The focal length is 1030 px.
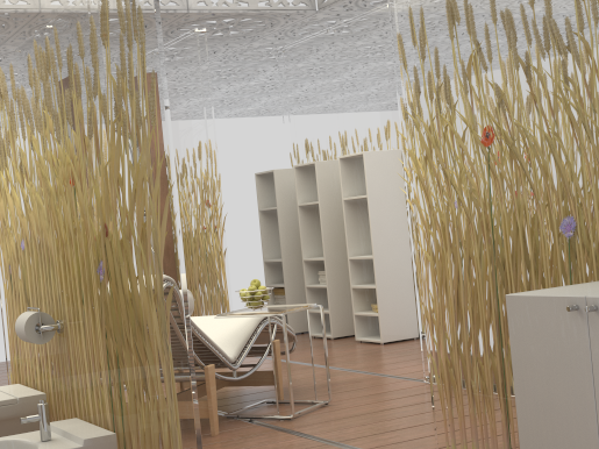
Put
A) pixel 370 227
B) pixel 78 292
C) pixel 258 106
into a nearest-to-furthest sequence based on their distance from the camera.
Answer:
pixel 78 292 < pixel 370 227 < pixel 258 106

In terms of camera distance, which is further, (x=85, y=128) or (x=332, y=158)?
(x=332, y=158)

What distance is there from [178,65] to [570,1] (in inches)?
226

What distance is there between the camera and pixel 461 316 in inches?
145

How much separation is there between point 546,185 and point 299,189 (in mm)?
5611

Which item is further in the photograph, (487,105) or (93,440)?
(487,105)

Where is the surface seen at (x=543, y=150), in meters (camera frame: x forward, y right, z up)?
(3.27, 0.75, 0.23)

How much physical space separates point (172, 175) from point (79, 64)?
616mm

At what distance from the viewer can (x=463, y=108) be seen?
11.7 ft

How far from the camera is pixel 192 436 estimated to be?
9.34 feet

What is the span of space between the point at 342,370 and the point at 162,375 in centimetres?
404

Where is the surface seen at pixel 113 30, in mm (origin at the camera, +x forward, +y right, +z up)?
(2915, -530, 553)

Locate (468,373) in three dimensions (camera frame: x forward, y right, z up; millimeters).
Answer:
(3669, 585, -523)

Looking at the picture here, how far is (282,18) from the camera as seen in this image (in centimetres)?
913

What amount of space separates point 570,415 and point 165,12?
6291 millimetres

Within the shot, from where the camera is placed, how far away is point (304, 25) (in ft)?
31.4

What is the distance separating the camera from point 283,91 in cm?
957

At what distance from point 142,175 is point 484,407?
1532 millimetres

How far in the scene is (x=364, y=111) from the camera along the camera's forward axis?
847 centimetres

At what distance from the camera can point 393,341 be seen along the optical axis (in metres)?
8.09

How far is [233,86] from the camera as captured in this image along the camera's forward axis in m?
13.1

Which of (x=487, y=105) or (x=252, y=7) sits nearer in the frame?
(x=487, y=105)

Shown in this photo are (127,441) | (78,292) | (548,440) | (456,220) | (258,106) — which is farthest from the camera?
(258,106)
